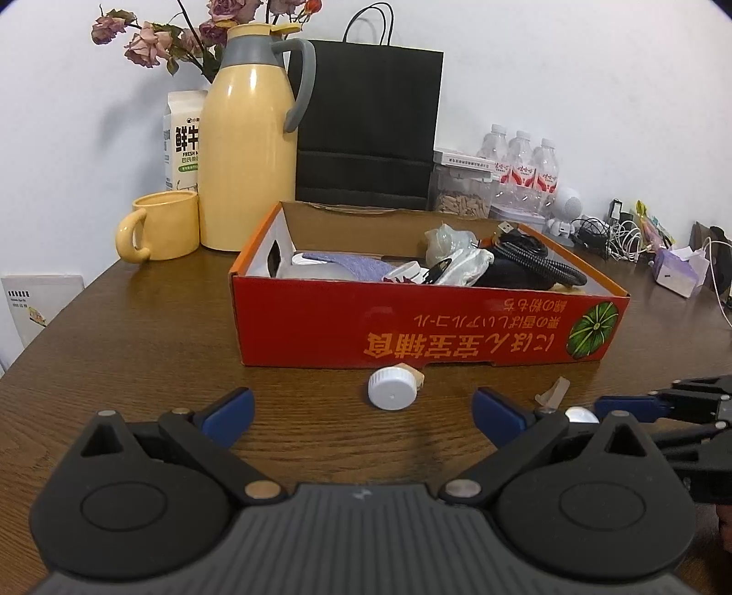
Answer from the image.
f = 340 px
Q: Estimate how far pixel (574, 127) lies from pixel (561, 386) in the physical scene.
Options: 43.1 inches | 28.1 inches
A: 28.1 inches
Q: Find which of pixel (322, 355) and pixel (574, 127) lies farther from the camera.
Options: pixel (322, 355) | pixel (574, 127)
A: pixel (574, 127)
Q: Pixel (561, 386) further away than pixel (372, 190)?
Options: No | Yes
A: No
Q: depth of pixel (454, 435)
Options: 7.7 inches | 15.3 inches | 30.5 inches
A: 7.7 inches
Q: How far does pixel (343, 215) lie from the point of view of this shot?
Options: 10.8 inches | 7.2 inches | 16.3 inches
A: 16.3 inches
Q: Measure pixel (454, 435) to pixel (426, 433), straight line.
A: 0.7 inches
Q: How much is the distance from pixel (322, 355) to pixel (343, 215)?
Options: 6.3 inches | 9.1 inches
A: 9.1 inches
